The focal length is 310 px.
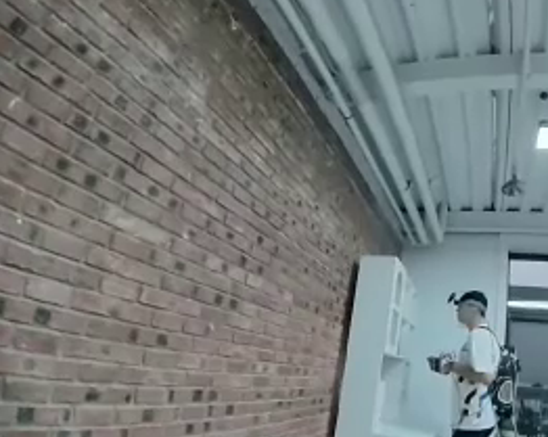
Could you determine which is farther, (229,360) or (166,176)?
(229,360)

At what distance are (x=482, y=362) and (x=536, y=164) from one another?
5.359 ft

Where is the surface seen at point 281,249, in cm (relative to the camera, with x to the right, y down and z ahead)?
(3.1, 14.0, 144.7)

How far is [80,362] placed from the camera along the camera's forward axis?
715 mm

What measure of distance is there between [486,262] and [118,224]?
2999 mm

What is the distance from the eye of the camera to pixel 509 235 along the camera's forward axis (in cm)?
253.5

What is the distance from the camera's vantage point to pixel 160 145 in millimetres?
993

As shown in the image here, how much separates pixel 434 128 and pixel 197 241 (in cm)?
187.7

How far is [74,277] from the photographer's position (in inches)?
29.50

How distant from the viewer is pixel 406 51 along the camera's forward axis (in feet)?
5.56

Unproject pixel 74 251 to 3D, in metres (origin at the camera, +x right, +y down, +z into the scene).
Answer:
(-0.498, 0.063, 0.760)

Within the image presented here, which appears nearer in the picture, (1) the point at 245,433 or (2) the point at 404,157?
(1) the point at 245,433

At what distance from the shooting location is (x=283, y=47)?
5.069ft

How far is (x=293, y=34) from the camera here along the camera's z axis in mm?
1544

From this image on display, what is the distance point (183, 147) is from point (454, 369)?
1914 millimetres

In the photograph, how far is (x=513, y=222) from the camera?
2.49m

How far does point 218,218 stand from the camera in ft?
3.81

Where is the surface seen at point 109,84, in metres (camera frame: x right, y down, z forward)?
(-0.454, -0.375, 0.865)

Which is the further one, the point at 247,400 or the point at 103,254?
the point at 247,400

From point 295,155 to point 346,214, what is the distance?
24.68 inches

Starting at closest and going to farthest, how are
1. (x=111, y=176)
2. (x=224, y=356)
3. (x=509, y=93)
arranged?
(x=111, y=176) < (x=224, y=356) < (x=509, y=93)

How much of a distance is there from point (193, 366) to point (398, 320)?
1.44 meters

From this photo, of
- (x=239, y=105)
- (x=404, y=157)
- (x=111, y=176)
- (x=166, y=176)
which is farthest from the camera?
(x=404, y=157)
